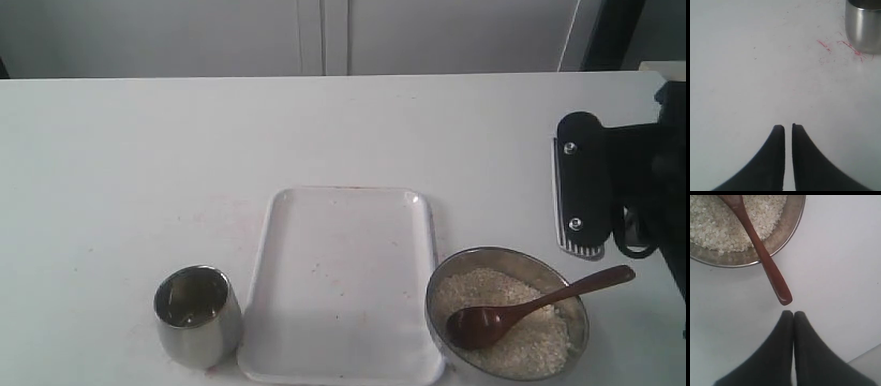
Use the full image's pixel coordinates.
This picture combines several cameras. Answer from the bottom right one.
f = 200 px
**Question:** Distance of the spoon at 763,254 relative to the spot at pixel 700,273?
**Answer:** around 4.1 in

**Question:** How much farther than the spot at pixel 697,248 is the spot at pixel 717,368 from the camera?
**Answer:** around 4.9 in

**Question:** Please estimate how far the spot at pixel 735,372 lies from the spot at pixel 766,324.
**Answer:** around 10.5 in

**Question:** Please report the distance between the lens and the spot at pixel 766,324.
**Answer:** around 12.9 in

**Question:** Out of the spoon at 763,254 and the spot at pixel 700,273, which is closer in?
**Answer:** the spoon at 763,254

